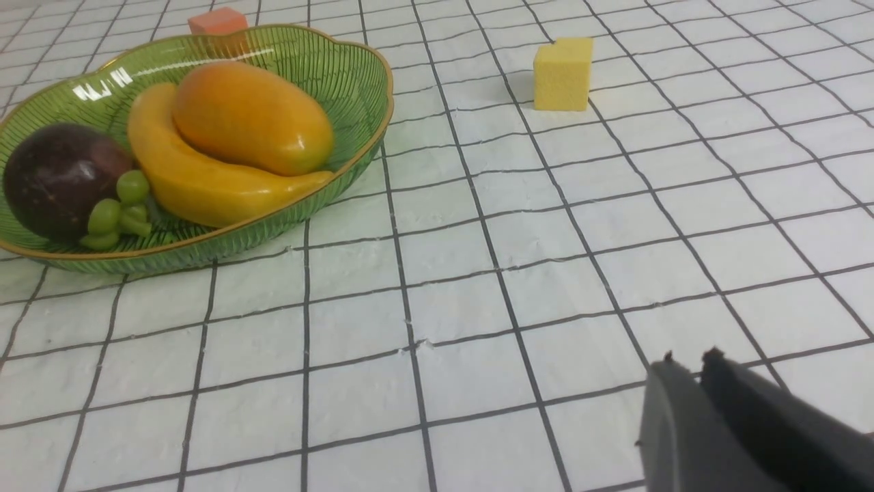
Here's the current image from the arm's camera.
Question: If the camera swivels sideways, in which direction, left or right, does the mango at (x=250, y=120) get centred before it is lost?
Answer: left

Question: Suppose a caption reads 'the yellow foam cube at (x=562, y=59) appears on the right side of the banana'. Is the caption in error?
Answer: no

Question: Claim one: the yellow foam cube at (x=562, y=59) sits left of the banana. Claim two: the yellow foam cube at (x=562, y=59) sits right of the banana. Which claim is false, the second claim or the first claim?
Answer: the first claim

